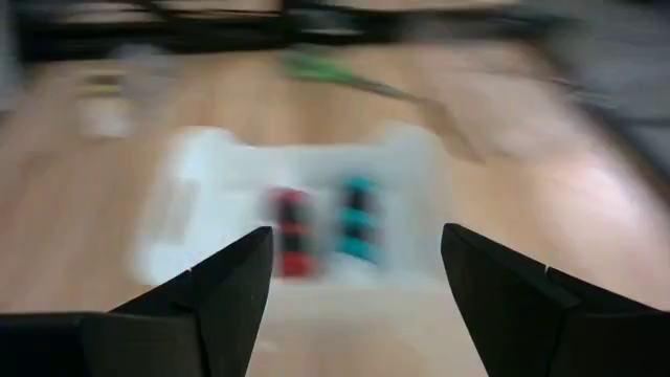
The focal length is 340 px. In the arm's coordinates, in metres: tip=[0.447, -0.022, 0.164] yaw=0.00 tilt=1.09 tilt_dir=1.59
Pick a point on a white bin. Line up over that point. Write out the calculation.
White bin: pixel (304, 199)
Going straight down, the gripper lands: below the image
Offset right in the image ≈ -0.042 m
Offset up in the image ≈ 0.144 m
Image right, in the arm's axes = (cos(yaw), sin(yaw)) = (cos(0.00), sin(0.00)) = (1.000, 0.000)
Image up, in the arm's axes = (-sin(yaw), cos(yaw)) = (0.000, 1.000)
Move = offset right × image right + offset up × image up = -0.042 × (1.000, 0.000) + 0.144 × (0.000, 1.000) = (-0.042, 0.144) m
Target = tip + move = (0.447, -0.022) + (-0.042, 0.144) = (0.405, 0.122) m
Length of the move = √((-0.042)² + 0.144²) = 0.150 m
Lined up before moving (within 0.02 m)? 0.150 ≥ 0.02, so no
